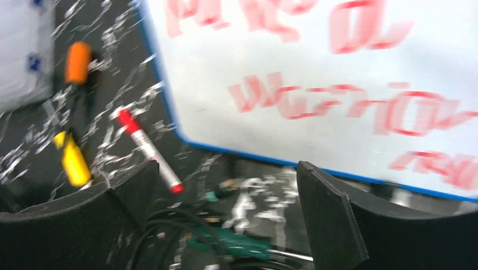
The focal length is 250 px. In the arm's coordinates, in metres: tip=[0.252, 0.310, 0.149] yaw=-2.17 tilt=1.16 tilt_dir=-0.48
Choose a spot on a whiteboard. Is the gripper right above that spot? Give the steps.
Whiteboard: pixel (329, 82)
Going straight down, the gripper lands at: (261, 184)
Error right in the image ≈ 0.069 m
Error up in the image ≈ 0.063 m
Image right, in the arm's axes = (cos(yaw), sin(yaw)) = (cos(-2.17), sin(-2.17)) = (-0.564, -0.826)
Image up, in the arm's axes = (-sin(yaw), cos(yaw)) = (0.826, -0.564)
Move = error right · image right + error up · image up = 0.069 · (-0.564, -0.826) + 0.063 · (0.826, -0.564) = (0.013, -0.093) m
New position = tip + move = (0.252, 0.310) + (0.013, -0.093) = (0.265, 0.217) m
Distance to move = √(0.013² + (-0.093)²) = 0.094 m
Lined up (within 0.02 m)? 0.094 ≥ 0.02, so no
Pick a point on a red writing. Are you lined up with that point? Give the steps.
Red writing: pixel (457, 169)
Going straight down, the gripper lands at: (261, 184)
Error right in the image ≈ 0.164 m
Error up in the image ≈ 0.003 m
Image right, in the arm's axes = (cos(yaw), sin(yaw)) = (cos(-2.17), sin(-2.17)) = (-0.564, -0.826)
Image up, in the arm's axes = (-sin(yaw), cos(yaw)) = (0.826, -0.564)
Move = error right · image right + error up · image up = 0.164 · (-0.564, -0.826) + 0.003 · (0.826, -0.564) = (-0.090, -0.137) m
New position = tip + move = (0.252, 0.310) + (-0.090, -0.137) = (0.162, 0.173) m
Distance to move = √((-0.090)² + (-0.137)²) = 0.164 m
Lined up (within 0.02 m)? 0.164 ≥ 0.02, so no
